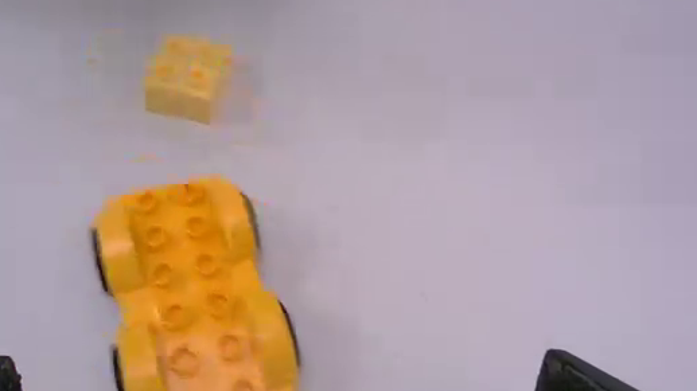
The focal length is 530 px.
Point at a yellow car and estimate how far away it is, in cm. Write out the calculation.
Pixel: (207, 348)
Opposite edges: (121, 324), (273, 294)
Span in pixels = sqrt((273 - 121)^2 + (324 - 294)^2) = 155 px
True span ≈ 5.4 cm
Depth = focal length * true span / span in pixels = 530 * 5.4 / 155 = 18.5 cm
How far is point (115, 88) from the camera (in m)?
0.270
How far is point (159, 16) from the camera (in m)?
0.300
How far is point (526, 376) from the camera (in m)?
0.205
